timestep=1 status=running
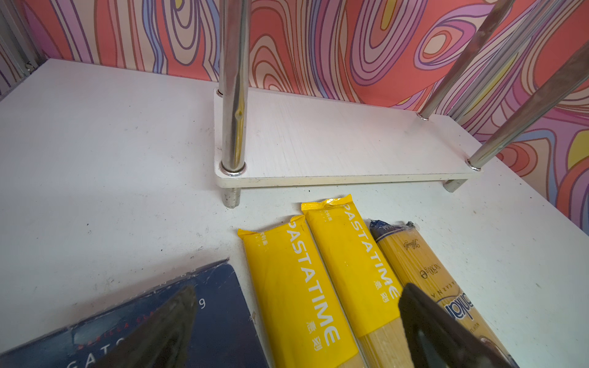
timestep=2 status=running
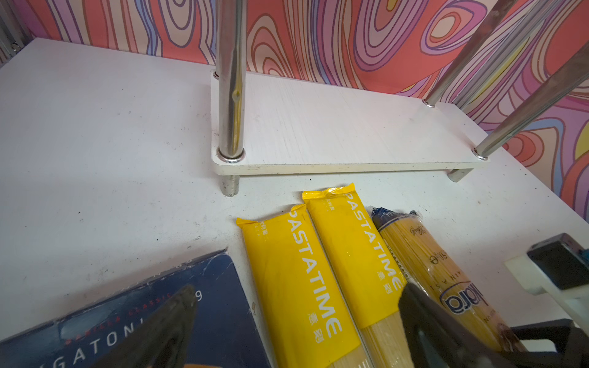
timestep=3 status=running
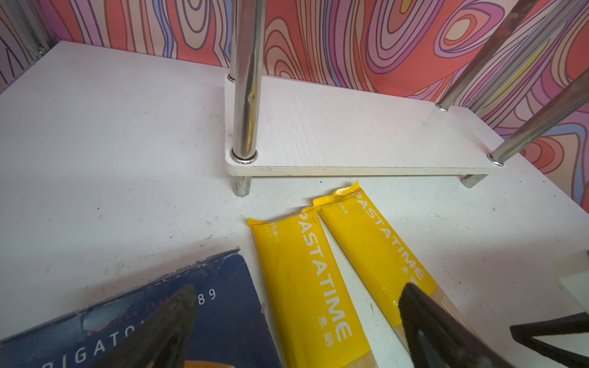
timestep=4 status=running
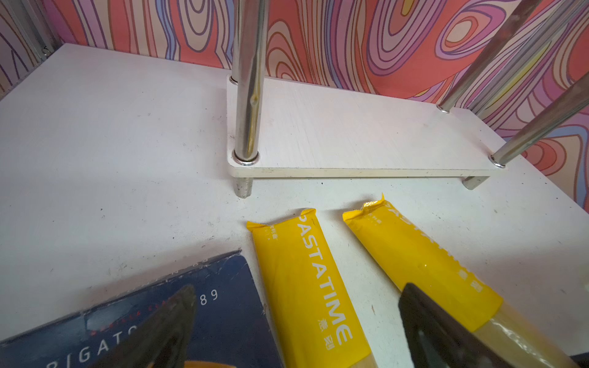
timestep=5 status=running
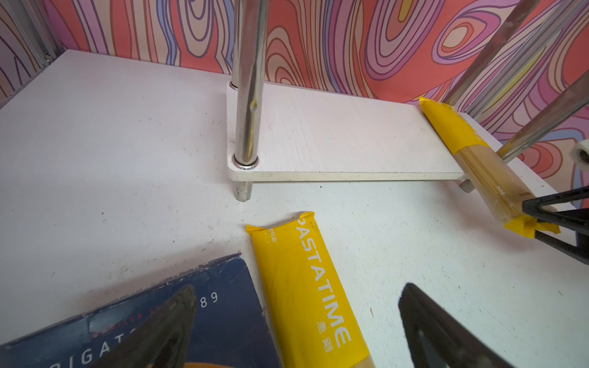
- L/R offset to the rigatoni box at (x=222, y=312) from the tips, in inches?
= 2.0 left
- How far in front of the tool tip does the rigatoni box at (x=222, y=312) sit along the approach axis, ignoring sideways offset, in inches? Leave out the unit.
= 1.2
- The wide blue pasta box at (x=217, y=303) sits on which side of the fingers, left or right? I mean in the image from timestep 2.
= left
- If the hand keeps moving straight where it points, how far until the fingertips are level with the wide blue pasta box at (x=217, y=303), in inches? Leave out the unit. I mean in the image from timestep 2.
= 1.3
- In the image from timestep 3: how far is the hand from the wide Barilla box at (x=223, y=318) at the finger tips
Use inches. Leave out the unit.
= 3.0
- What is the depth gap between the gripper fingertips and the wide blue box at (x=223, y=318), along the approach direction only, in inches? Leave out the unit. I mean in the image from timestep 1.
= 1.3
